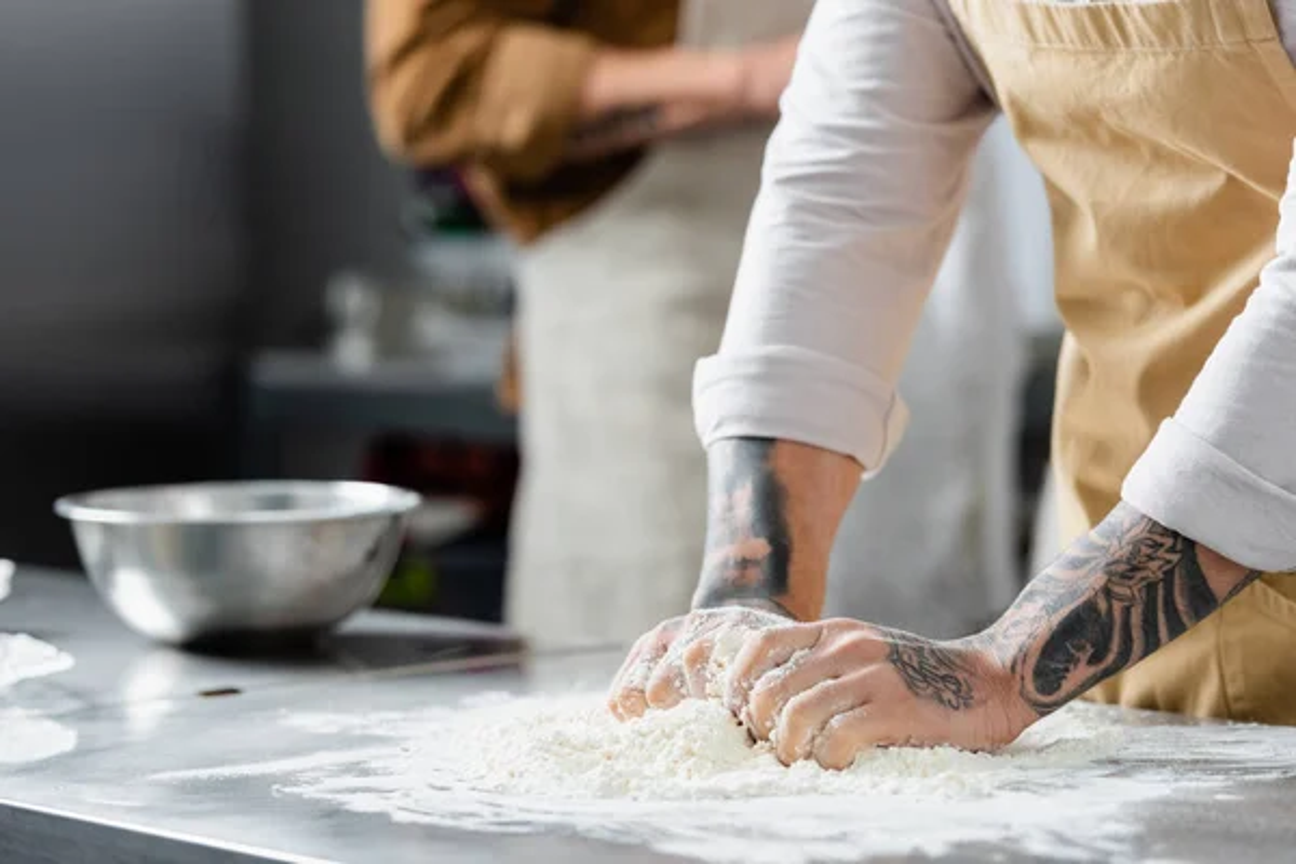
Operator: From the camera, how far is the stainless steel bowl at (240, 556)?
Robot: 229.0 centimeters
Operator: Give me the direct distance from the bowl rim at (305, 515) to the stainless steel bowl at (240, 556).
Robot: 6.2 centimeters
